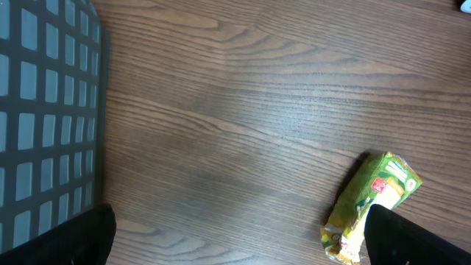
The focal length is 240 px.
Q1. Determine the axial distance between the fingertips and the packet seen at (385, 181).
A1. About 14.4 cm, forward only.

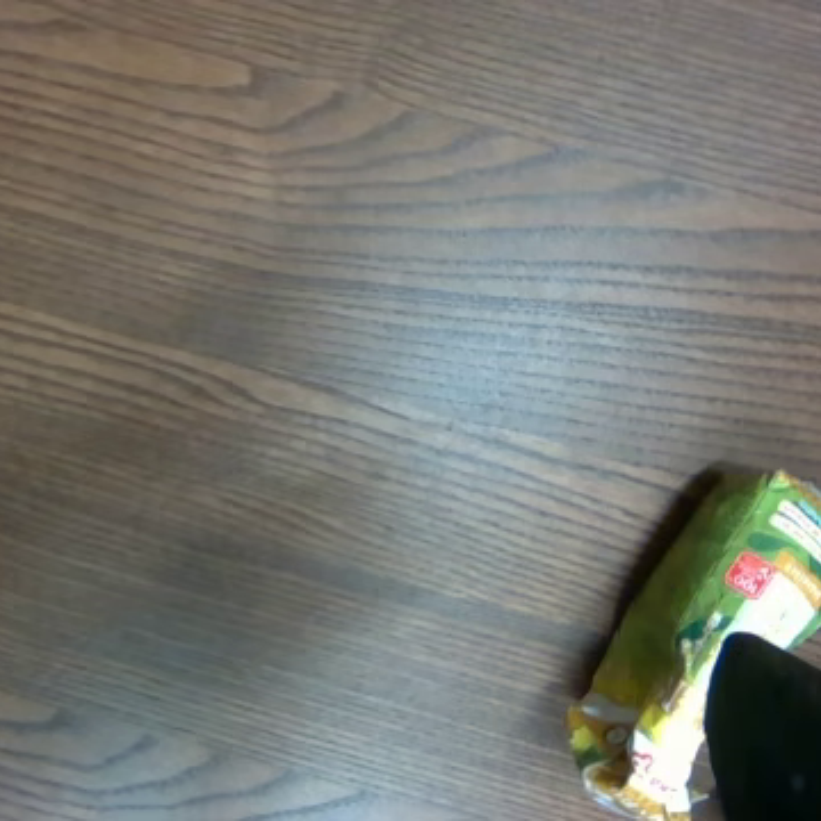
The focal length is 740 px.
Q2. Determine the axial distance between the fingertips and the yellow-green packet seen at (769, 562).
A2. About 14.4 cm, forward only.

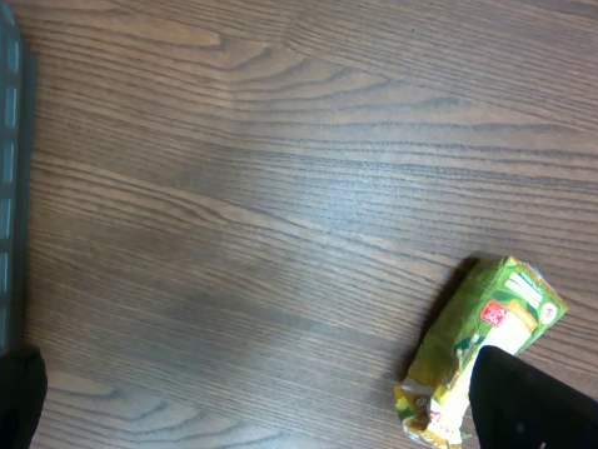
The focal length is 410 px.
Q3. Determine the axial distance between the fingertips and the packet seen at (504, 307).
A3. About 14.3 cm, forward only.

